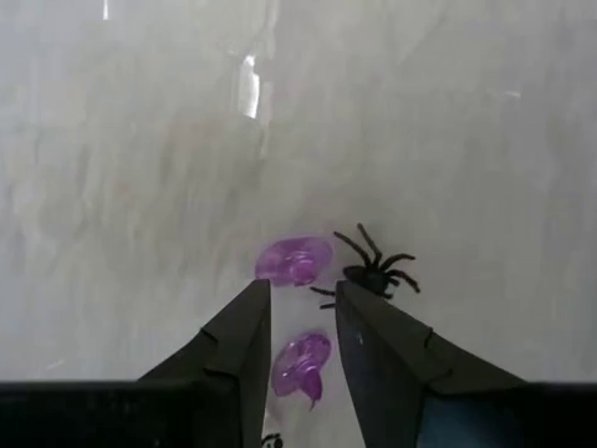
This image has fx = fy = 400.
- Which has the larger depth value, the point at (214, 334) or the black spider at (377, 276)?
- The black spider at (377, 276).
- Please tell me whether the point at (162, 344) or the point at (217, 366) is farther from the camera.
- The point at (162, 344).
- The point at (367, 21) — depth (meters)? No need to be exact.
- 0.12 m.
- distance camera the point at (399, 225)
[meters] No need to be exact.
- 0.13 m.
- how far away is the point at (46, 131) from the camera in this shot
[meters] No need to be exact.
- 0.11 m.
- Q: distance between the point at (217, 366) and the black spider at (377, 276) (meters)? No need to be exact.
- 0.08 m.
- Camera distance of the point at (138, 205) (meters)? No need to be exact.
- 0.11 m.
